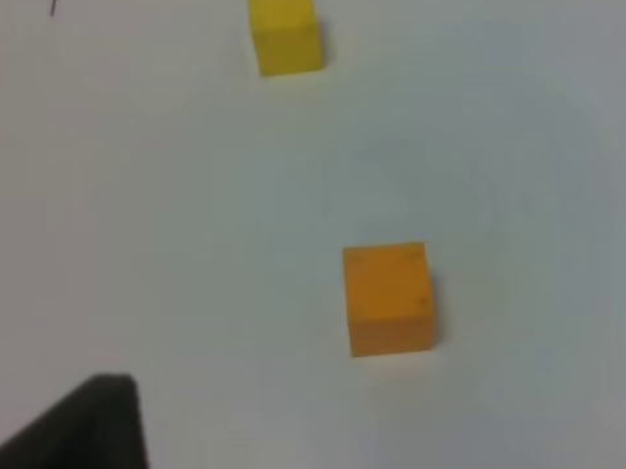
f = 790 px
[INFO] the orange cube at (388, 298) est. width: 4.0 cm
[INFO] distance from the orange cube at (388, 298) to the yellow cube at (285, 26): 19.4 cm
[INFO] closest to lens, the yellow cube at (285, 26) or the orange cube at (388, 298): The orange cube
